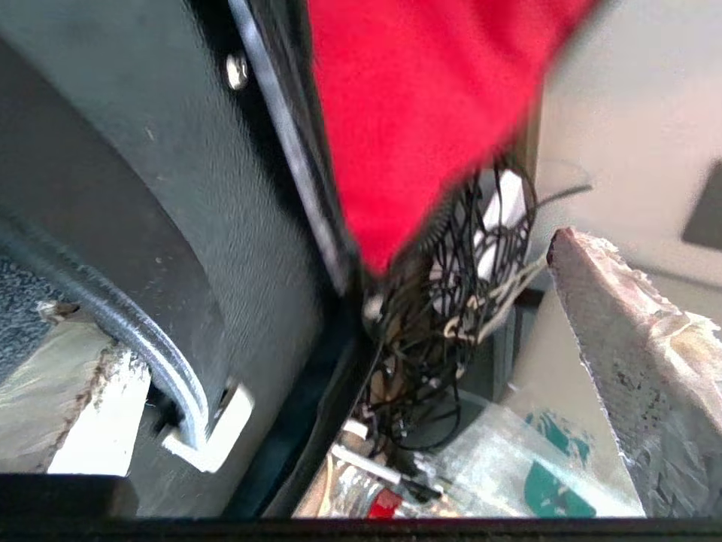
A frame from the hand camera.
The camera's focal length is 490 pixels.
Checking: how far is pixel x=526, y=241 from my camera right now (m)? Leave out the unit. 0.798
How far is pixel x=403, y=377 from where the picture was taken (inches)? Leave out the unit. 29.6
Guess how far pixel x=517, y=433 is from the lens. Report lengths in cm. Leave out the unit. 58.4
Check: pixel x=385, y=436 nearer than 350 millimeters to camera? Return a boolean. False
